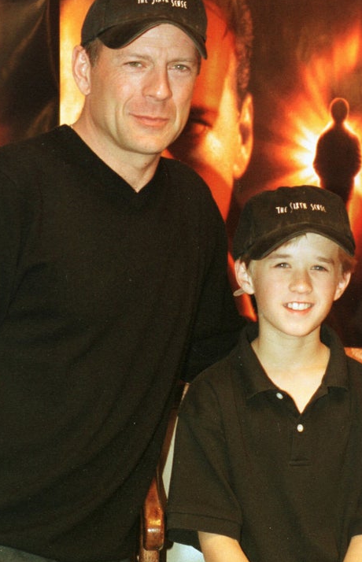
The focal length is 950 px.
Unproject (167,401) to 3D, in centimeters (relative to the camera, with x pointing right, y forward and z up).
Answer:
(-3, 212, -27)

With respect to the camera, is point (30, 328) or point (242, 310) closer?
point (30, 328)

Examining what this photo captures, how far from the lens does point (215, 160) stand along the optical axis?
3685 millimetres

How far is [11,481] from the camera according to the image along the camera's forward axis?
6.29 ft

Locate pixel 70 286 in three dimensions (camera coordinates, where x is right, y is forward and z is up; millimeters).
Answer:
(-228, 1956, -12)

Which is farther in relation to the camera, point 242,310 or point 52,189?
point 242,310

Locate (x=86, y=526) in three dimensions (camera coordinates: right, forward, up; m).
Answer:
(-0.20, 1.99, -0.52)

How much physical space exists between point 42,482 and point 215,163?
2008 millimetres

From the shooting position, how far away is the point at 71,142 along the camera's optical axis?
209cm

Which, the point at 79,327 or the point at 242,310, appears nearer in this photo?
the point at 79,327

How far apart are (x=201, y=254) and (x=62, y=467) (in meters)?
0.62

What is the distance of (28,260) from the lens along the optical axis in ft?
6.36

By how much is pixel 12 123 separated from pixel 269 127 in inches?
38.6

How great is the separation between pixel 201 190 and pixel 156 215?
0.27m

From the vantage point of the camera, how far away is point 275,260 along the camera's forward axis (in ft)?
7.49

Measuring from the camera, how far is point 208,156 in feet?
12.1

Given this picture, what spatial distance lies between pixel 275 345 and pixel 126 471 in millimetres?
523

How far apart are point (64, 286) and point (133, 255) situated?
0.18 m

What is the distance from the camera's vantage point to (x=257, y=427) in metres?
2.23

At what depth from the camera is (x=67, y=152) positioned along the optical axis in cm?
207

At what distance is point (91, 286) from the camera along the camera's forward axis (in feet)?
6.47
